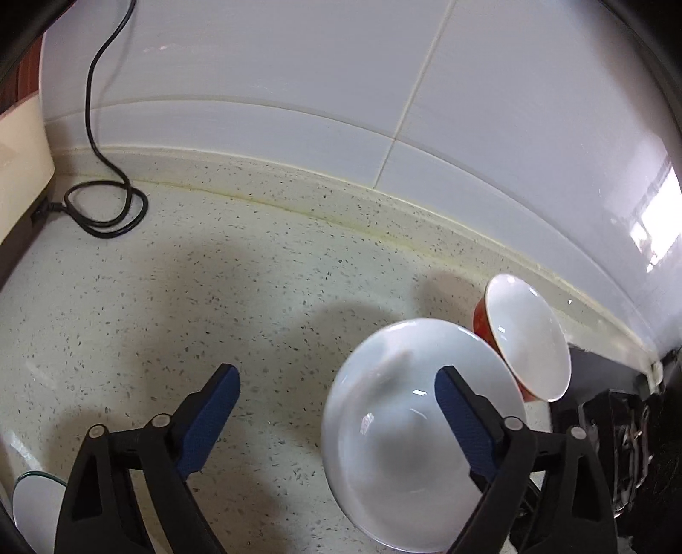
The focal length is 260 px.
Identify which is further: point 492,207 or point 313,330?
point 492,207

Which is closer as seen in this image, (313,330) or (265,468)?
(265,468)

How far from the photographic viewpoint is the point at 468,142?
171 mm

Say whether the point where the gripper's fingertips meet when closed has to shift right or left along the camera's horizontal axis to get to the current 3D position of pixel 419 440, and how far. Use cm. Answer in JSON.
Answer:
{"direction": "right", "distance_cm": 4.9}

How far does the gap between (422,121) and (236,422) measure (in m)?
0.244

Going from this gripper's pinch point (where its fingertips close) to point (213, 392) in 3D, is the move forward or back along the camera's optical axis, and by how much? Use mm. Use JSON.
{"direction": "back", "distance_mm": 49}

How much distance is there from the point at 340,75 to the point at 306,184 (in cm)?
10.2

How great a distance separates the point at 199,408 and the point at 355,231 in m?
0.207

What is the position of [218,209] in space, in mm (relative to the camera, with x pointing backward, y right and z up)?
(-217, -110, 77)

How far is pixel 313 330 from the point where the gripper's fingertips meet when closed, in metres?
0.046

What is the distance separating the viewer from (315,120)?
0.179 meters

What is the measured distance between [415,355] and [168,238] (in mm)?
204

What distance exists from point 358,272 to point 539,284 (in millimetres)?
240

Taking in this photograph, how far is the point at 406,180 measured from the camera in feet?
0.692

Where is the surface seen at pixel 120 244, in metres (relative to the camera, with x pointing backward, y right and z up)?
(-0.165, -0.186, 0.041)

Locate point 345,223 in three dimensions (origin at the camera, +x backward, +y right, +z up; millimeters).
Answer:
(-242, 8, 65)

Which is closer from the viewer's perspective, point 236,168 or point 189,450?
point 189,450

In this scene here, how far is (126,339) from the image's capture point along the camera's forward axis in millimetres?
128

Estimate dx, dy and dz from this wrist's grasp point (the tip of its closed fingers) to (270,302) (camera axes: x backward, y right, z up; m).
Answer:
(-0.046, -0.045, 0.028)

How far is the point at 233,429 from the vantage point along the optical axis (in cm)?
12.2

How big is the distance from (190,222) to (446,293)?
24.0cm

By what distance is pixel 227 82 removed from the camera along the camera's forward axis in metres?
0.152

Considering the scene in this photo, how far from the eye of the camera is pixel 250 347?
154 millimetres

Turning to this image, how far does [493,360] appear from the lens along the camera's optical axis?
120 millimetres

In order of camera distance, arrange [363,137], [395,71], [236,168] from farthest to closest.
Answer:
[236,168] > [363,137] > [395,71]

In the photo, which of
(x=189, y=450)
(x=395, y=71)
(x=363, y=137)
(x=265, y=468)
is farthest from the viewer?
(x=363, y=137)

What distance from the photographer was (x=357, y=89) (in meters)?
0.155
